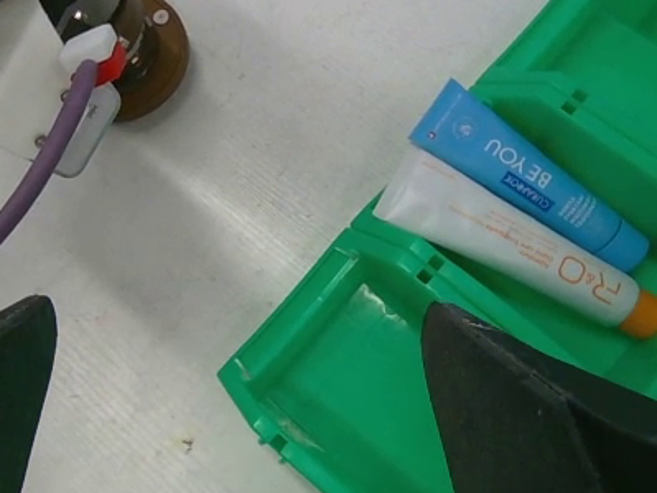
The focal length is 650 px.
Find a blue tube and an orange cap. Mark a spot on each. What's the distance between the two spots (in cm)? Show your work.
Blue tube: pixel (458, 129), depth ≈ 37.5 cm
Orange cap: pixel (644, 320), depth ≈ 35.7 cm
Offset in the image plane ≈ 14.7 cm
Depth offset = 37.5 - 35.7 = 1.8 cm
Straight-line distance = √(offset in the image plane² + depth offset²) = √(14.7² + 1.8²) = 14.8 cm
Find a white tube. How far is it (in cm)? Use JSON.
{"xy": [428, 200], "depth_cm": 37.0}
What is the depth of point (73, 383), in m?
0.430
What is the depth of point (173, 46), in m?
0.452
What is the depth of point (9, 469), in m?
0.122
